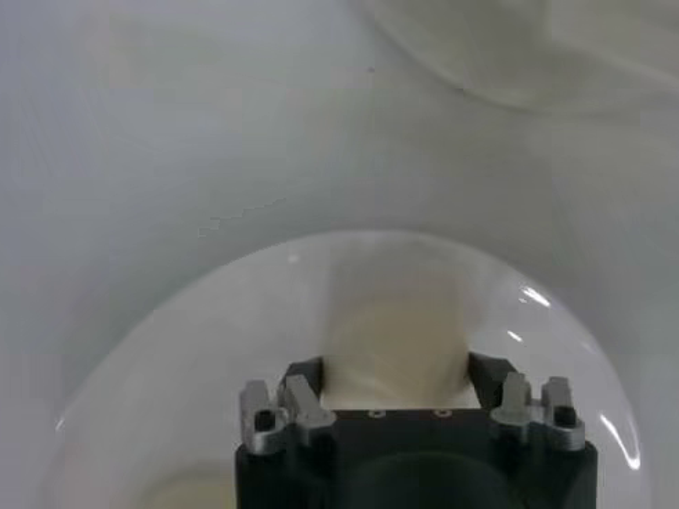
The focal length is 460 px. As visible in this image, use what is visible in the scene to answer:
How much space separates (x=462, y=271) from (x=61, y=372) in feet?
0.645

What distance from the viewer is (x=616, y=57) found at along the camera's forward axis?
256 mm

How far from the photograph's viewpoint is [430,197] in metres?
0.244

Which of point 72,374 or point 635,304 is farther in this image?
point 635,304

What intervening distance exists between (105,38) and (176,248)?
4.15 inches

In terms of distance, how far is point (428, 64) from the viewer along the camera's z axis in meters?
0.245

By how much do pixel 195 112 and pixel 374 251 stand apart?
111 mm

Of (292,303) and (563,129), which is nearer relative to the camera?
(292,303)

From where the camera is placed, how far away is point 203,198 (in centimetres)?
23.1

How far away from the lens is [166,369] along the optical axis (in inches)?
8.34

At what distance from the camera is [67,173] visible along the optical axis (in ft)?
0.738

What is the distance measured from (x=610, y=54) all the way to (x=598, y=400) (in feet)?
0.650

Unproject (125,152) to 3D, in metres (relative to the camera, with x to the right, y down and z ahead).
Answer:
(-0.102, -0.049, 0.228)

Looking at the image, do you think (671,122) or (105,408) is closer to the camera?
(105,408)

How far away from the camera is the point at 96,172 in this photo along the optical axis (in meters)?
0.226

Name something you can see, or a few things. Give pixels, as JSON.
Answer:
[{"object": "baozi", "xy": [396, 336]}]

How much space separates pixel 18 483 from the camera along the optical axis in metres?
0.219

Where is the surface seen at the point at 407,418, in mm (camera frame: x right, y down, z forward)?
(23, 56, 153)
